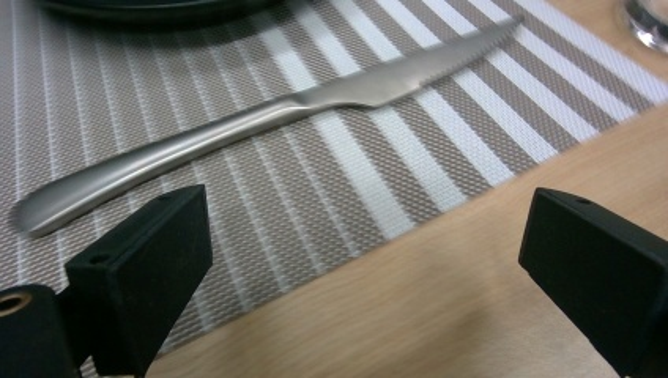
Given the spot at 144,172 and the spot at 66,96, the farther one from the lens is the spot at 66,96.
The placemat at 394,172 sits 5.1 inches from the camera.
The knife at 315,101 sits 5.6 inches from the camera.
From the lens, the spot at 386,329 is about 4.0 inches away.
